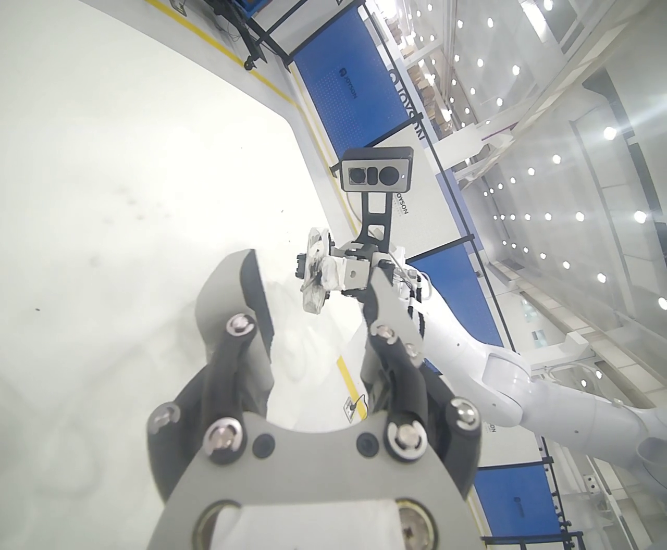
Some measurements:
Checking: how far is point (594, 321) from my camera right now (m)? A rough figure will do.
4.47 metres
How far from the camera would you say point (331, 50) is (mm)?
2728 millimetres
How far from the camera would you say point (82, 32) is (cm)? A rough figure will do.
24 centimetres
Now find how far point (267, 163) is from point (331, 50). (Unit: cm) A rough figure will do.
323 centimetres
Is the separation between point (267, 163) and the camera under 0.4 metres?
no
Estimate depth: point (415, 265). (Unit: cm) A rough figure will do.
298 centimetres
